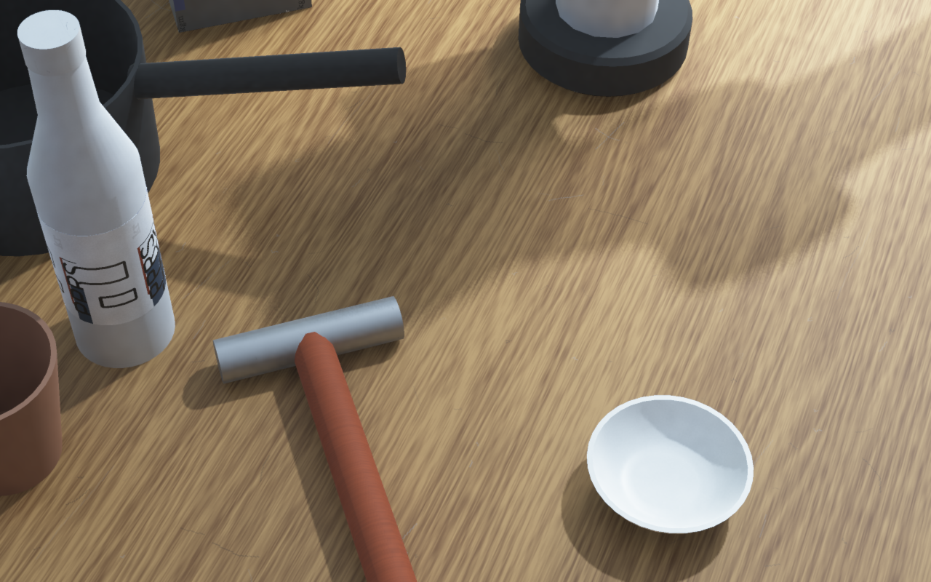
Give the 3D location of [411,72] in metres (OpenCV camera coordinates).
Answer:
(-0.039, -0.156, 1.056)

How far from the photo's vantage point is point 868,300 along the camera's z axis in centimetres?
91.9

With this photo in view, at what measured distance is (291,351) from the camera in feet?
2.828

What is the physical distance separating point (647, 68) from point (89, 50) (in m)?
0.384

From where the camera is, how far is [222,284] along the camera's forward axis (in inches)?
36.30

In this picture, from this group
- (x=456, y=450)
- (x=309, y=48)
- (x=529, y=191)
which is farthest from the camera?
(x=309, y=48)

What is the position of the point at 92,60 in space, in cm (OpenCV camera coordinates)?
(-25.7, -15.9, 101.6)

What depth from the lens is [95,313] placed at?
84.0cm

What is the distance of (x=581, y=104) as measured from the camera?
3.399ft

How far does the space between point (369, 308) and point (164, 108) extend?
25.6cm

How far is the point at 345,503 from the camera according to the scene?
0.795 metres

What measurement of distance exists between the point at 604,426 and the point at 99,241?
295 mm

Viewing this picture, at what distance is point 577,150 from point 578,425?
23.0 cm

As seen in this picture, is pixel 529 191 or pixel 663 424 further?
pixel 529 191

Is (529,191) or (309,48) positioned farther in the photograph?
(309,48)

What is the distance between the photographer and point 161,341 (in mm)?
882

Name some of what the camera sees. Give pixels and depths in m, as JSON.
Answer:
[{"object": "bowl", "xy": [670, 464], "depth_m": 0.832}, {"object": "hammer", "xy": [334, 414], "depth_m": 0.826}]

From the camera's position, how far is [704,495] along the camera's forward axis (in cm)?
81.9
